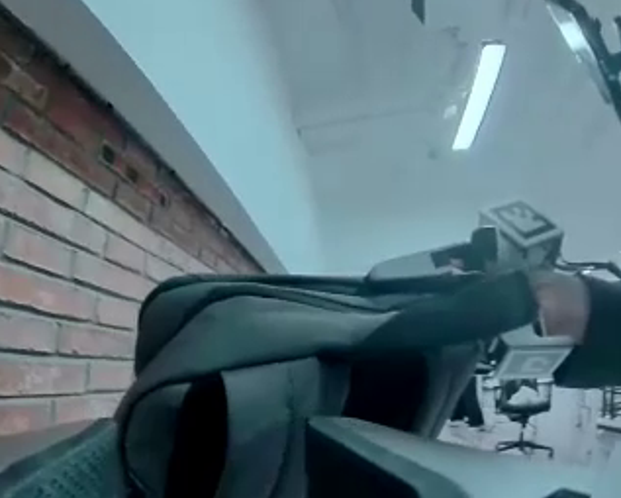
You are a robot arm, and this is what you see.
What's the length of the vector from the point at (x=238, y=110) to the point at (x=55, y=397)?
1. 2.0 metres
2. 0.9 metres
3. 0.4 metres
2

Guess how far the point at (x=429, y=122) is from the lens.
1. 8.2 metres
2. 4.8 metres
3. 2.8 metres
3

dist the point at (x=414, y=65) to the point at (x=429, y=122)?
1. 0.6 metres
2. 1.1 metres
1

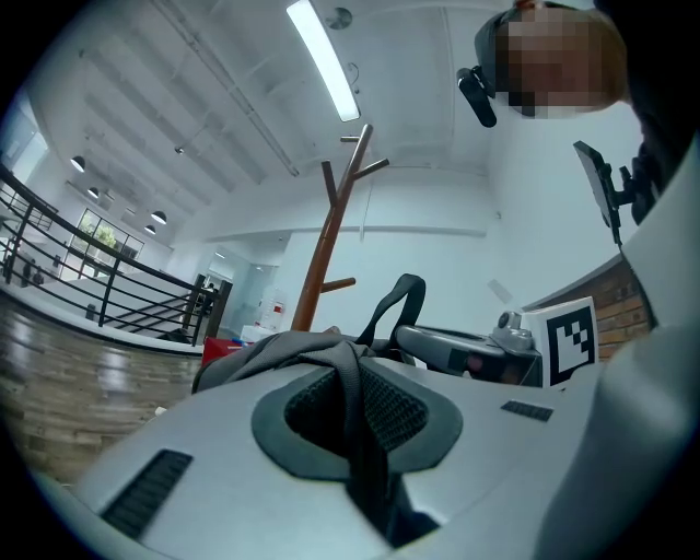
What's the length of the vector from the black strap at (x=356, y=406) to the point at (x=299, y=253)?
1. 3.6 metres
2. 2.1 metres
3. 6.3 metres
2

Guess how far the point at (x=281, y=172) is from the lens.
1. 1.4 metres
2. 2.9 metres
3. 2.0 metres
2

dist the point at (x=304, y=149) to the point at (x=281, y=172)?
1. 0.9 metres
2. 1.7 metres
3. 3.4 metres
1

